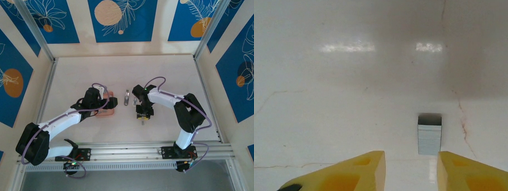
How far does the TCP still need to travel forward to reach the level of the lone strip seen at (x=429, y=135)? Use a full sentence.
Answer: Only counting the approach direction, the lone strip seen at (x=429, y=135) is forward of the fingertip plane by 2.9 centimeters.
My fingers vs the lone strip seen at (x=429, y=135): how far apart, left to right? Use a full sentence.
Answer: Relative to the jaws, the side-to-side position of the lone strip seen at (x=429, y=135) is 1.0 centimeters to the right.
